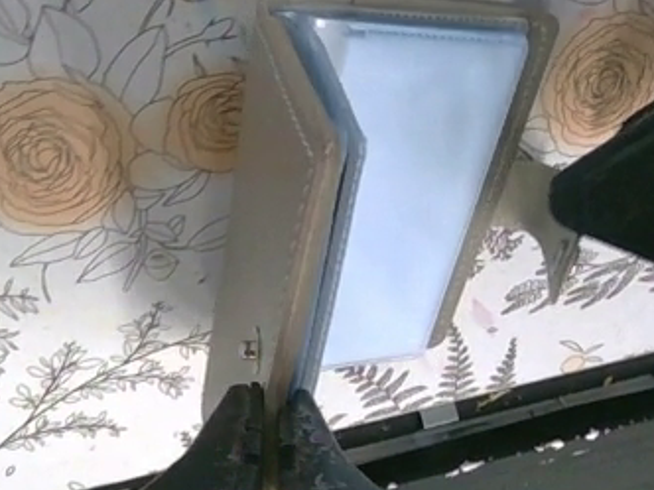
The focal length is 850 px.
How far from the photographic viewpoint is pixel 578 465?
32.7cm

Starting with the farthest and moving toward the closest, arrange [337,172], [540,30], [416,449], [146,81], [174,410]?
1. [416,449]
2. [174,410]
3. [540,30]
4. [146,81]
5. [337,172]

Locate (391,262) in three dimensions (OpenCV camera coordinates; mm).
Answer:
(17, 5, 226)

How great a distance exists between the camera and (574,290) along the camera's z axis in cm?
27.4

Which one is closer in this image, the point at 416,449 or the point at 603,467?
the point at 416,449

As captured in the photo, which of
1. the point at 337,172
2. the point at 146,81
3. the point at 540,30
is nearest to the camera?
the point at 337,172

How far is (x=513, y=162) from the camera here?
9.10 inches

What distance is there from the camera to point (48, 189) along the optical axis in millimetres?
201

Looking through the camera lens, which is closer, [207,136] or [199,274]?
[207,136]

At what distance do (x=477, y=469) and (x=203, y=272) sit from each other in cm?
14.2

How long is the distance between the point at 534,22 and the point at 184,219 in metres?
0.10

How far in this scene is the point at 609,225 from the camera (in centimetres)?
19.5

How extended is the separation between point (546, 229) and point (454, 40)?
0.238 ft

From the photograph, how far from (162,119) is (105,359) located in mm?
73

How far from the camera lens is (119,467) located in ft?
0.84

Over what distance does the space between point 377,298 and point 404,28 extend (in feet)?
0.24

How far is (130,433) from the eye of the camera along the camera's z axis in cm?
25.1

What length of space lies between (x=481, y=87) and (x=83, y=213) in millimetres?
102

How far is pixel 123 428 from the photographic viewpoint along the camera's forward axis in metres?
0.25

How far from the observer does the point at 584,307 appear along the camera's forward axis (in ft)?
0.92

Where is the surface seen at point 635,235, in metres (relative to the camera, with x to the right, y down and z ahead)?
(0.068, -0.002, 0.191)

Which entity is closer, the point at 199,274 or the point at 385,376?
the point at 199,274

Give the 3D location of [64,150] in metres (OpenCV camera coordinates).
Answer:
(-0.062, -0.022, 0.197)
